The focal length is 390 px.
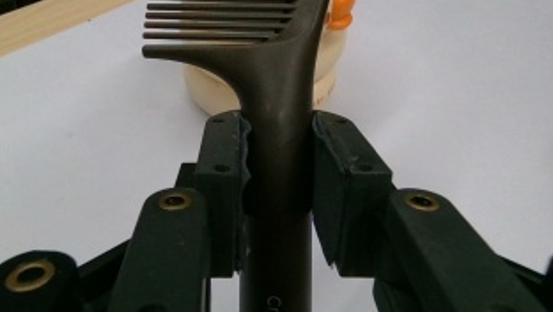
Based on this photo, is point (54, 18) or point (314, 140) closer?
point (314, 140)

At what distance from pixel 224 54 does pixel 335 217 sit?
4.9 cm

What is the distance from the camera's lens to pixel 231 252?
0.080m

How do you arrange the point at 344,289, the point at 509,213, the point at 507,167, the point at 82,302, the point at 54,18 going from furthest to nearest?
the point at 54,18 > the point at 507,167 > the point at 509,213 > the point at 344,289 > the point at 82,302

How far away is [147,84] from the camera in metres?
0.271

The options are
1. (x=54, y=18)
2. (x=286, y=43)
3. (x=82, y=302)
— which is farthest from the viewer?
(x=54, y=18)

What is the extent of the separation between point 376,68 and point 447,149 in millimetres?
89

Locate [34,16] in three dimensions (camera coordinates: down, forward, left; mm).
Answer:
(-134, 349, 233)

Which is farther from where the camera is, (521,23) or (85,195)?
(521,23)

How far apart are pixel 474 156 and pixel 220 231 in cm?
22.5

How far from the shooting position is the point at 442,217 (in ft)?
0.233

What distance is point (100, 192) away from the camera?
0.209m

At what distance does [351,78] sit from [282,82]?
0.210m

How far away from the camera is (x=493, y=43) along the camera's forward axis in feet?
1.141

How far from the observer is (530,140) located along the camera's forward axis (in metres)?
0.271

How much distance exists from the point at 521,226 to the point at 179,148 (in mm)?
202

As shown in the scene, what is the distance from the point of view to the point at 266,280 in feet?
0.316

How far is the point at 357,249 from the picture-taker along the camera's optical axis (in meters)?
0.083

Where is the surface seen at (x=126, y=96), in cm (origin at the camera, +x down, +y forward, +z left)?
(-4.1, 26.0, 10.5)

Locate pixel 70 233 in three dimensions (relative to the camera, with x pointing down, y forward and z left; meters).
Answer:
(0.040, 0.191, 0.106)

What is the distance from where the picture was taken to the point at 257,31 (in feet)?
0.326

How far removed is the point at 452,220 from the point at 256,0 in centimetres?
7.1

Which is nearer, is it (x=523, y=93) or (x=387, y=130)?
(x=387, y=130)
